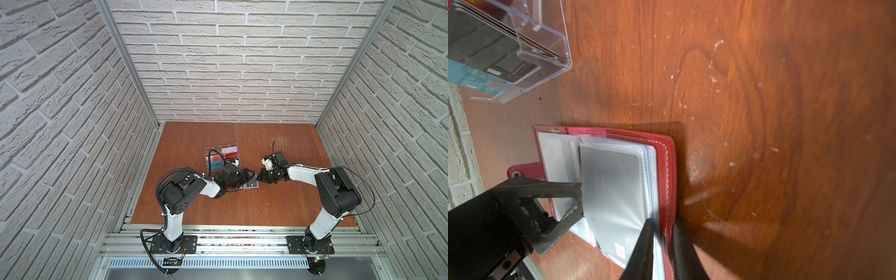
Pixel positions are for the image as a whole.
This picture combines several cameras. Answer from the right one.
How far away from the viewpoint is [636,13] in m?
0.086

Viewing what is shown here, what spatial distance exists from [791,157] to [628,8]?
10.5 cm

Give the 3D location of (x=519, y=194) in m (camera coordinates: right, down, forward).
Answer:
(-0.109, 0.041, 0.119)

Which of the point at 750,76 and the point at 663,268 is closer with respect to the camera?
the point at 750,76

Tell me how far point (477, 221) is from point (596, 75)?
127mm

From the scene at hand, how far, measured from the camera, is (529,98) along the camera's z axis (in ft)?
0.593

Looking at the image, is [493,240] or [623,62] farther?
[493,240]

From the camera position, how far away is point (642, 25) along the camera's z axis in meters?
0.086

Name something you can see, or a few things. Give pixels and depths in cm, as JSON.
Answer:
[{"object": "credit card", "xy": [612, 184], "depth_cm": 10.2}]

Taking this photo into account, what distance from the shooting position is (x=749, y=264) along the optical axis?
0.077m

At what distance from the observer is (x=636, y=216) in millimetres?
99

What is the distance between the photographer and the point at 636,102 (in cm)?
9.7

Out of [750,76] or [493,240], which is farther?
[493,240]

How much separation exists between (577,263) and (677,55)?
0.791ft

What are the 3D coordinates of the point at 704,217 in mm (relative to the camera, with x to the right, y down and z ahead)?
(23, 41, 86)

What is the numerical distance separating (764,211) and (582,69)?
14.1 centimetres

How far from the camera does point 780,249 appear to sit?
0.068 metres

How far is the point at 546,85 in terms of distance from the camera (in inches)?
6.06
